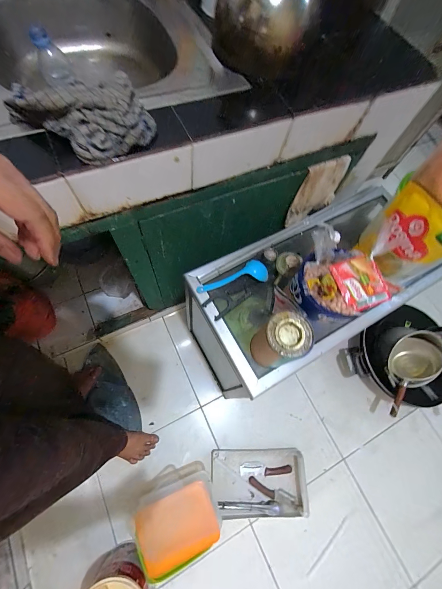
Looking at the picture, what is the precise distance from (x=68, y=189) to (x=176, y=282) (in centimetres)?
53.2

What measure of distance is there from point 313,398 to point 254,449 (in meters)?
0.32

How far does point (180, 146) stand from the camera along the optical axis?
0.41 meters

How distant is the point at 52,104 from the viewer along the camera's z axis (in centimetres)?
34.8

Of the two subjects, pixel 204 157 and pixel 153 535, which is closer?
pixel 204 157

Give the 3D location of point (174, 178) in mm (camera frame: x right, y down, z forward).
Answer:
(-85, -211, 466)

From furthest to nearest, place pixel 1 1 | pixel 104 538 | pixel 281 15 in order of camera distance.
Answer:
pixel 104 538 → pixel 1 1 → pixel 281 15

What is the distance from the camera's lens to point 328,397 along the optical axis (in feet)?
3.53

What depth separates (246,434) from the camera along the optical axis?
98.4 centimetres

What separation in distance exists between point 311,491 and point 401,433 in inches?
17.49

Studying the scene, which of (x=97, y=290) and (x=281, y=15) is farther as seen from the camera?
(x=97, y=290)

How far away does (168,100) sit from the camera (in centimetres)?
44.9

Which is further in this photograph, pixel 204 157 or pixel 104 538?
pixel 104 538

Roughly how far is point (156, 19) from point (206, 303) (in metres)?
0.64

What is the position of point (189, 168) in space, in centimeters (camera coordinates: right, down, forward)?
(-5.7, -22.7, 45.9)

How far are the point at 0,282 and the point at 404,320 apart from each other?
143.0 cm

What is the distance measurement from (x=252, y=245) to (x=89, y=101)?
0.43 meters

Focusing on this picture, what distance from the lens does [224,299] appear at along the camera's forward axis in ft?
2.03

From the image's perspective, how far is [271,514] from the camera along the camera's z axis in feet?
2.89

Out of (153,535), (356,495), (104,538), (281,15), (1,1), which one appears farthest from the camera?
(356,495)

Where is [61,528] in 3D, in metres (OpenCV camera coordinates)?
(-0.526, 0.773, 0.843)

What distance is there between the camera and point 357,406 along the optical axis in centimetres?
107.0

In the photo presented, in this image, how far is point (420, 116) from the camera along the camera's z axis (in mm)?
1219
